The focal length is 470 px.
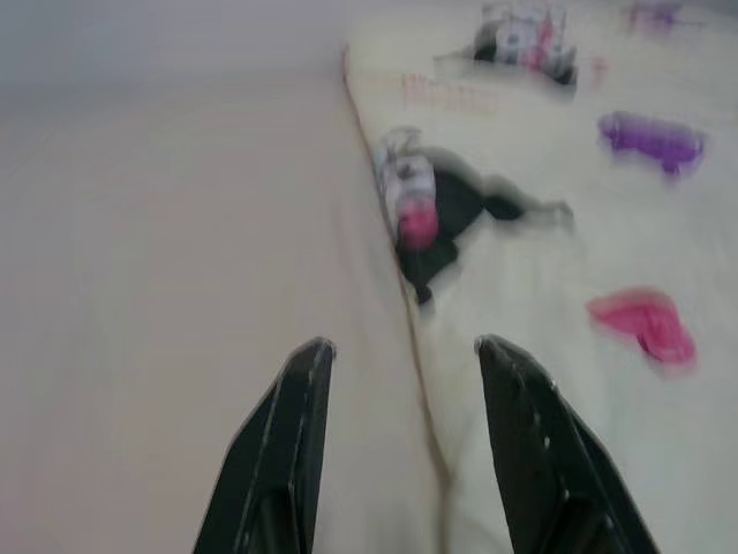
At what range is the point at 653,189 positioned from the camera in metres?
0.457

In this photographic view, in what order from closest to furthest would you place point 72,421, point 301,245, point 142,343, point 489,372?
1. point 489,372
2. point 72,421
3. point 142,343
4. point 301,245

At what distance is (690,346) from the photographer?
0.315 meters

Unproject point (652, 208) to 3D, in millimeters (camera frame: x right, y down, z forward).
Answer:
(267, -67, 433)

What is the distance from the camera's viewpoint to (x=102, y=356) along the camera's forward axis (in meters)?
0.403

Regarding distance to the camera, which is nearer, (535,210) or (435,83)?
(535,210)

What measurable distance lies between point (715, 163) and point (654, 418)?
1.140ft

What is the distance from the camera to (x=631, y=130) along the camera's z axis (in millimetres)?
530

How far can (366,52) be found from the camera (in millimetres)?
760

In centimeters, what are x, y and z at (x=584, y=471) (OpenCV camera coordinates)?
(3.3, 2.9, 7.0)

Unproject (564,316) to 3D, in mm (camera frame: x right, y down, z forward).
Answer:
(143, 27, 339)

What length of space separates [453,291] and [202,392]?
215mm

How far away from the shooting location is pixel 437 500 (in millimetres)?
303

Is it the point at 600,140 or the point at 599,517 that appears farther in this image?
the point at 600,140

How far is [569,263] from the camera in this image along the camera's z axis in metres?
0.383

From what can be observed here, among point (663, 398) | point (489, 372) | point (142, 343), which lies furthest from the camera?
point (142, 343)

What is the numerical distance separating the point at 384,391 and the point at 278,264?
0.183m

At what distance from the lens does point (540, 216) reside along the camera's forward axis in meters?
0.422

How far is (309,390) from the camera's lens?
85 mm

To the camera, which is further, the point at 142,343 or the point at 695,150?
the point at 695,150

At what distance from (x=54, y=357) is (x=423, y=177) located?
1.231ft

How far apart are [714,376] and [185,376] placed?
0.383 meters

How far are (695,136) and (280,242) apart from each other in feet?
1.561
